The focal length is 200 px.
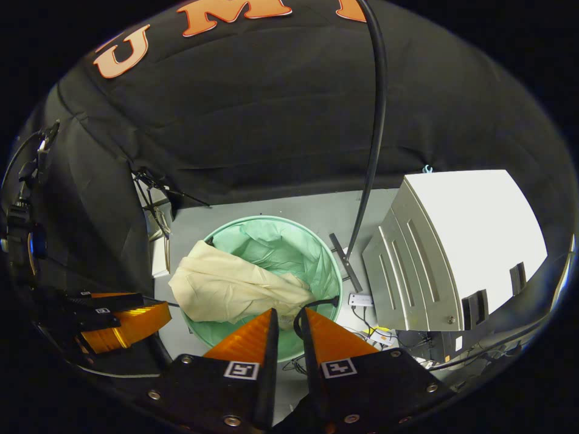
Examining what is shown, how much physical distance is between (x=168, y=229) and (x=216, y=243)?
0.839 meters

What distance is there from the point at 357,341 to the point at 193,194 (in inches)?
47.22

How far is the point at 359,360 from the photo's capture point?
0.064 metres

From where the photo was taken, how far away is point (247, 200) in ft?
3.769

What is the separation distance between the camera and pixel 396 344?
0.579m

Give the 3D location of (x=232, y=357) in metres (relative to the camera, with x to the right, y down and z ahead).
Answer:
(-0.031, 0.088, 0.076)

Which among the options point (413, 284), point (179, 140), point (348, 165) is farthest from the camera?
point (348, 165)

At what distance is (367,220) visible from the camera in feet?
3.218

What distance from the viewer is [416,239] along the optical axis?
1.267 ft

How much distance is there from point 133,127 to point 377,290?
4.496ft

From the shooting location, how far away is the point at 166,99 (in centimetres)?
51.4

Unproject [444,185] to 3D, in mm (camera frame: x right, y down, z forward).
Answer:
(386, -93, 361)

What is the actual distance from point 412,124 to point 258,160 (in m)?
0.783

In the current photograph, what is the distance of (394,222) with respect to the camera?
0.501 meters

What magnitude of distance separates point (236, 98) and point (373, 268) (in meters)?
0.939

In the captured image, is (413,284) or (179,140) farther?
(179,140)

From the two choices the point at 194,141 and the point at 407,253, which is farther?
the point at 194,141

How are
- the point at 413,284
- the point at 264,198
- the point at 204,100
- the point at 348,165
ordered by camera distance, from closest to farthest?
the point at 413,284
the point at 204,100
the point at 348,165
the point at 264,198

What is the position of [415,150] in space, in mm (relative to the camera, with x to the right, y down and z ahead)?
(669, -403, 808)

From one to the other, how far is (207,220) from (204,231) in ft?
0.281

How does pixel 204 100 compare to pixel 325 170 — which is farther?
pixel 325 170

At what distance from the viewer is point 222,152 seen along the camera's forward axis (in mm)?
829

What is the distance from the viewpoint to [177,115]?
0.606 meters
